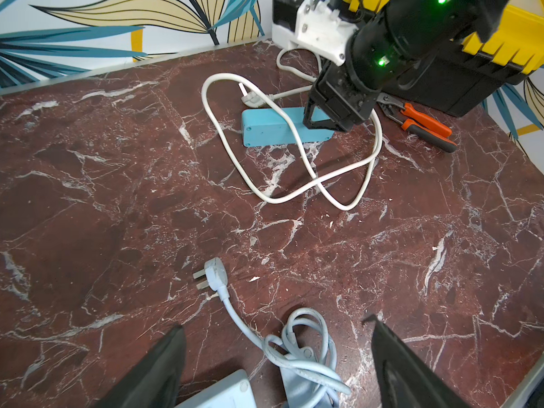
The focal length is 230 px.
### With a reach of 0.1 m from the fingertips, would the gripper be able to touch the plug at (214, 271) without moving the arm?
no

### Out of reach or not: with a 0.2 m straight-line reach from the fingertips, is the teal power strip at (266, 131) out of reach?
yes

